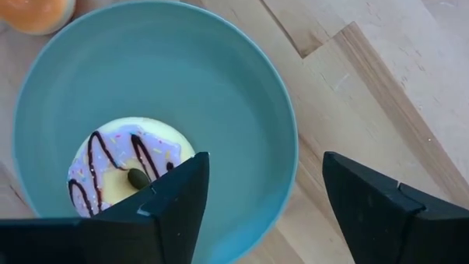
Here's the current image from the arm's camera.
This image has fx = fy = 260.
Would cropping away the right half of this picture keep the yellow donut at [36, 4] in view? yes
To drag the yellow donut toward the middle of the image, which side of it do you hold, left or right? right
